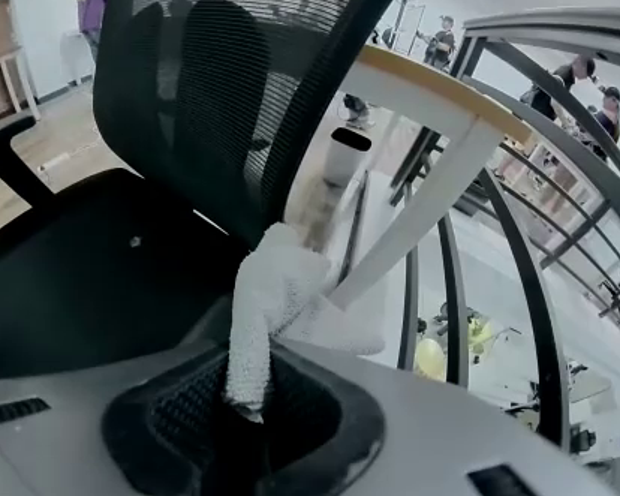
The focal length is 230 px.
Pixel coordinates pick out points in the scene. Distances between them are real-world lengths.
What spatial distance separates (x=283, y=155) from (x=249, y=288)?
0.436 ft

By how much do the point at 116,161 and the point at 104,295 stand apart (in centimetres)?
122.3

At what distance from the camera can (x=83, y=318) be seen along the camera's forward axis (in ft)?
0.657

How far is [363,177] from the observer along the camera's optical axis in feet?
4.591

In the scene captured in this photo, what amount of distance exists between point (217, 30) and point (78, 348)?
404mm

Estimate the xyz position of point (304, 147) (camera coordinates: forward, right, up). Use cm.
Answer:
(18.3, -0.2, 8.5)

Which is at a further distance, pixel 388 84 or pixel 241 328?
pixel 388 84

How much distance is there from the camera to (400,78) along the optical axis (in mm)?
239

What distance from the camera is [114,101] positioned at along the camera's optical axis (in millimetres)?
229

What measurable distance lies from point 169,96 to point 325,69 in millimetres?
195

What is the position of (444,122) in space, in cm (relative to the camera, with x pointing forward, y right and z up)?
(26.8, 18.7, 16.1)

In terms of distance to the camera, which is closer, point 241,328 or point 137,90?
point 241,328

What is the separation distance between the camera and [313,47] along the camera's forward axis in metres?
0.143

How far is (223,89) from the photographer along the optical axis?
7.06 inches

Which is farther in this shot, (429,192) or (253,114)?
(429,192)

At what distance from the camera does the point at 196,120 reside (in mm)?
209

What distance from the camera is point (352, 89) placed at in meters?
0.267
